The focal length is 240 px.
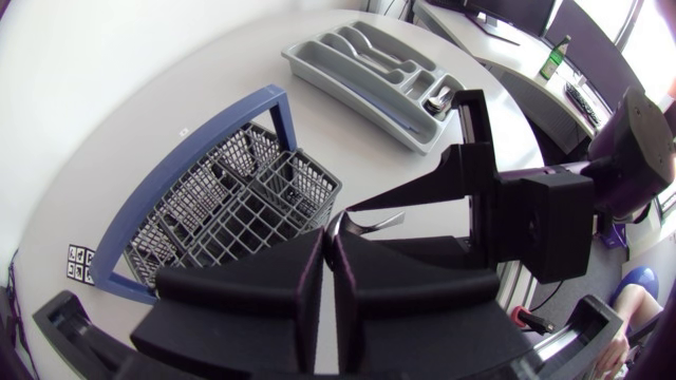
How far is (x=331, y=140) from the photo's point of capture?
0.415 m

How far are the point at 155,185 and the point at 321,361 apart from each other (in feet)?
0.930

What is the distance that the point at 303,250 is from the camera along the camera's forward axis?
74 millimetres

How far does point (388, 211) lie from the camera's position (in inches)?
14.01

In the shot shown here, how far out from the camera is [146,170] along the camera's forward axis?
35.4 cm

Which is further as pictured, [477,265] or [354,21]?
[354,21]

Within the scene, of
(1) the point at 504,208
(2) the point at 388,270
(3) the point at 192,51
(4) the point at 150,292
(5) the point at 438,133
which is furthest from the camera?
(3) the point at 192,51

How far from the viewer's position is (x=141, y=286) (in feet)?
0.510

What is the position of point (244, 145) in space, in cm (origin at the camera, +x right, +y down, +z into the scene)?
(-9.7, -3.2, 26.7)

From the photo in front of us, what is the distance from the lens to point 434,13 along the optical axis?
2.826 ft

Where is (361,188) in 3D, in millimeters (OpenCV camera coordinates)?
(53, 25, 374)

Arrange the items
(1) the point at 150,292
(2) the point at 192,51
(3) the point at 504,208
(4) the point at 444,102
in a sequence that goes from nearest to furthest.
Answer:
(3) the point at 504,208, (1) the point at 150,292, (4) the point at 444,102, (2) the point at 192,51

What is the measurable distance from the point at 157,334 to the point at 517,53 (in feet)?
4.712

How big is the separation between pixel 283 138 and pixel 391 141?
0.254 m

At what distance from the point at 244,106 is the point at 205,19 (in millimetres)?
602

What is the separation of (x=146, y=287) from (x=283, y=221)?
6.20 inches

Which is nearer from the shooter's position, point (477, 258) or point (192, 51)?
point (477, 258)

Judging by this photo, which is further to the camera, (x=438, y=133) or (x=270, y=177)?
(x=438, y=133)

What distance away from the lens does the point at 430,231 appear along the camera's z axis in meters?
0.344

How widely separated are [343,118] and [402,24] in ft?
1.847

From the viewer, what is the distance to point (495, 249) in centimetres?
11.1

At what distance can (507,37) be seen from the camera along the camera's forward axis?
2.930ft

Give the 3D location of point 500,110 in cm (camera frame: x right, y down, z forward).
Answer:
(48.1, -17.4, 52.9)
